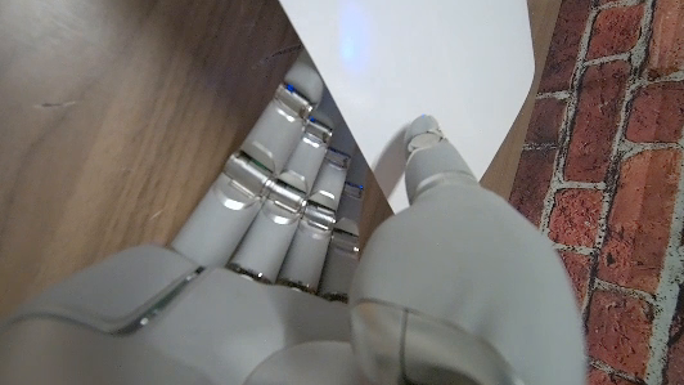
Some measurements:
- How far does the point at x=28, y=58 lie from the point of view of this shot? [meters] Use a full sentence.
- The estimated depth of the point at x=28, y=58 from the camera is 0.11 m.
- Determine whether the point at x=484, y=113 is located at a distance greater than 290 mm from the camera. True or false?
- false
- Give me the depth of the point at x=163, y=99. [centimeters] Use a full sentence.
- From where the picture was taken, the point at x=163, y=99 is about 14 cm away.
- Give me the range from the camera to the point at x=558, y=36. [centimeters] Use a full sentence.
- The point at x=558, y=36 lies at roughly 54 cm from the camera.
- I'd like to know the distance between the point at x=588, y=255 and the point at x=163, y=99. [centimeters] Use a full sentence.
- Measured point to point, the point at x=588, y=255 and the point at x=163, y=99 are 53 cm apart.
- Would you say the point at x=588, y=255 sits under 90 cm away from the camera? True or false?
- true
